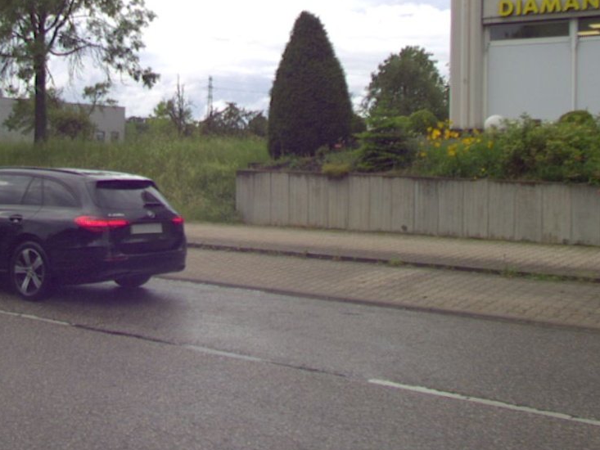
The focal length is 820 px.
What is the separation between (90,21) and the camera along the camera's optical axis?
2940 centimetres

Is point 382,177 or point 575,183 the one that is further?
point 382,177

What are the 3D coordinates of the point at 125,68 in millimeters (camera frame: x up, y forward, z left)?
(4955, 25948, 5690)

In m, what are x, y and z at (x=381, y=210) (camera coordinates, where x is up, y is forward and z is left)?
(0.32, 17.67, -1.63)

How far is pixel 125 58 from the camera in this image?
84.9 feet

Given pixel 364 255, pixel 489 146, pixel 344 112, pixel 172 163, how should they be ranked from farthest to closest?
pixel 172 163, pixel 344 112, pixel 489 146, pixel 364 255

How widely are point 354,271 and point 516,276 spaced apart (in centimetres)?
213

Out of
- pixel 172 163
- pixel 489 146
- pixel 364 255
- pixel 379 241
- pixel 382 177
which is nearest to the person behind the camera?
pixel 364 255

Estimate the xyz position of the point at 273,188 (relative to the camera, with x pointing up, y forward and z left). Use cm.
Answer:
(81, 1899, 64)

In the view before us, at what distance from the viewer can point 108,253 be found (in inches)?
325

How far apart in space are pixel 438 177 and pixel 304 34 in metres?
5.66

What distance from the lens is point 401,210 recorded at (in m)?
17.4

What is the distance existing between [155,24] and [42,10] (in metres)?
8.49

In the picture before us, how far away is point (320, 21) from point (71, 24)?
12606 millimetres

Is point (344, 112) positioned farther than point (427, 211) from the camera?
Yes

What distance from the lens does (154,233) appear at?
7760 millimetres

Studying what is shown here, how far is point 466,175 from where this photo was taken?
55.9 ft

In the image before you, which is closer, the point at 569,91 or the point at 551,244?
the point at 551,244

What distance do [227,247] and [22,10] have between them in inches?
675

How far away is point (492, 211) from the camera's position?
16503mm

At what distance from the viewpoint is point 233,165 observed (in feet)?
72.0

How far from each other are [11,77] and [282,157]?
9441 millimetres

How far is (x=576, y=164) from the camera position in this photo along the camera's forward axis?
15.9m
